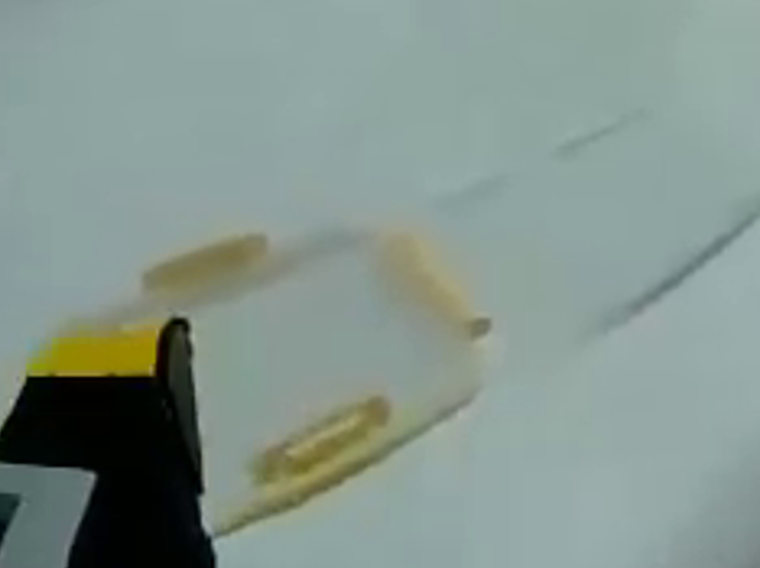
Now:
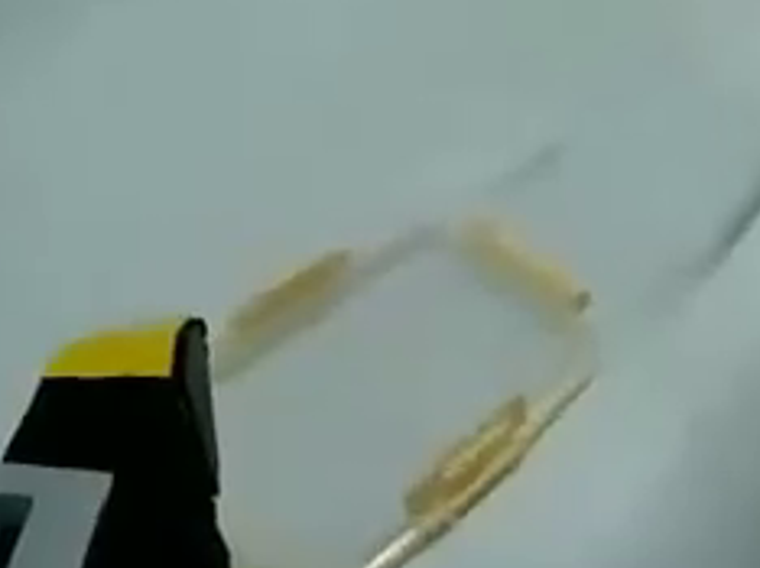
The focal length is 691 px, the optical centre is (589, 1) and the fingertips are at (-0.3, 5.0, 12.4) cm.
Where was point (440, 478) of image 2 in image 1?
[283, 454]
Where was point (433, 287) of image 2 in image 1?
[338, 287]
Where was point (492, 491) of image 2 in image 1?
[345, 480]
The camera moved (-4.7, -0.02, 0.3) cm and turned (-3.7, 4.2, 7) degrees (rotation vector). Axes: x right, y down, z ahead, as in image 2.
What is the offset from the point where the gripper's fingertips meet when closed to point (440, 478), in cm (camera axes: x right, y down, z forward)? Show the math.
In image 1: (283, 454)
Lens distortion: too large to triangulate
Depth by eye ≈ 17.9 cm
Right of the camera ≈ -4.8 cm
Down from the camera ≈ 15.3 cm
From the fingertips = (right, down, depth) − fingertips = (-4.8, 15.3, 17.9) − (-0.3, 5.0, 12.4) = (-4.5, 10.3, 5.5) cm
Would closing now pinch that exact spot? no
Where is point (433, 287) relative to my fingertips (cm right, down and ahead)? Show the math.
In image 1: (338, 287)
Lens distortion: too large to triangulate
Depth by eye ≈ 28.0 cm
Right of the camera ≈ -6.8 cm
Down from the camera ≈ 12.6 cm
From the fingertips = (right, down, depth) − fingertips = (-6.8, 12.6, 28.0) − (-0.3, 5.0, 12.4) = (-6.5, 7.6, 15.6) cm
Would closing now pinch that exact spot? no
